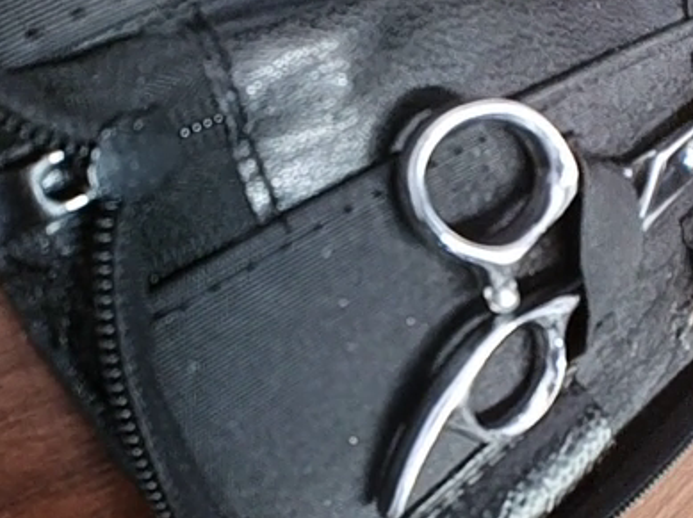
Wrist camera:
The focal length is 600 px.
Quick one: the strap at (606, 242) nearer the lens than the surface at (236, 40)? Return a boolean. False
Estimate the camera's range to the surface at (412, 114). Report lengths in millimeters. The surface at (412, 114) sits about 86 mm away.
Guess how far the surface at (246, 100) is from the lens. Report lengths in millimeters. The depth is 74 mm.
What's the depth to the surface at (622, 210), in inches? About 4 in.
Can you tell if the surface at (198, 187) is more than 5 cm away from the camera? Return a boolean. True
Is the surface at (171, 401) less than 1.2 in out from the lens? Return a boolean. False
